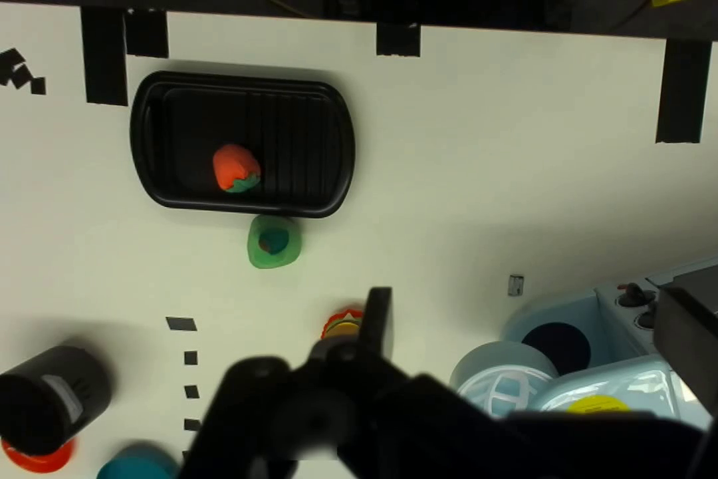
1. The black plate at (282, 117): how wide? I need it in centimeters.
around 15.3 centimeters
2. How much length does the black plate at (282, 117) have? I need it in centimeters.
around 26.0 centimeters
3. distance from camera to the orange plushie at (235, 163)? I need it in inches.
around 21.3 inches
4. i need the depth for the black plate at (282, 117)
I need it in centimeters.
around 56.6 centimeters
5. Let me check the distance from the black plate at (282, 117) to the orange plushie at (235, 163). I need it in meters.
around 0.077 meters
